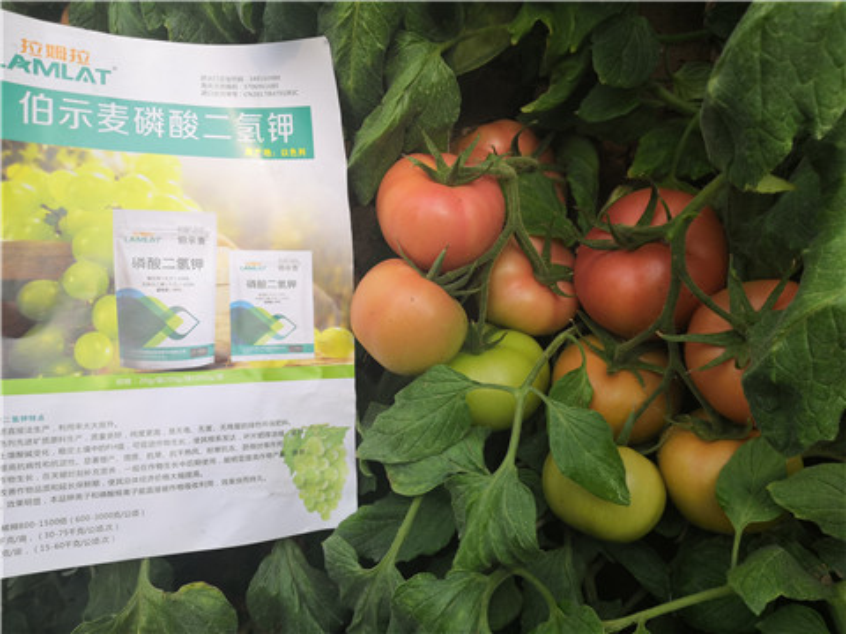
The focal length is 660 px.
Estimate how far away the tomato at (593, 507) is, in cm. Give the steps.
Edges: (542, 492), (666, 492)
Real size ≈ 8.0 cm
Size in pixels = 666 − 542 = 124 px
Depth = focal length × real size ÷ size in pixels = 660 × 8.0 ÷ 124 = 42.6 cm
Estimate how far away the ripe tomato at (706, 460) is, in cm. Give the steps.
Edges: (658, 467), (802, 467)
Real size ≈ 9.0 cm
Size in pixels = 802 − 658 = 144 px
Depth = focal length × real size ÷ size in pixels = 660 × 9.0 ÷ 144 = 41.2 cm
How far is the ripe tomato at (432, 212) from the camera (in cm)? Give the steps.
Edges: (376, 212), (505, 212)
Real size ≈ 8.1 cm
Size in pixels = 505 − 376 = 129 px
Depth = focal length × real size ÷ size in pixels = 660 × 8.1 ÷ 129 = 41.4 cm
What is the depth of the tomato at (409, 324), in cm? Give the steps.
Edges: (360, 280), (451, 359)
Real size ≈ 7.4 cm
Size in pixels = √((451 − 360)² + (359 − 280)²) = 121 px
Depth = focal length × real size ÷ size in pixels = 660 × 7.4 ÷ 121 = 40.4 cm
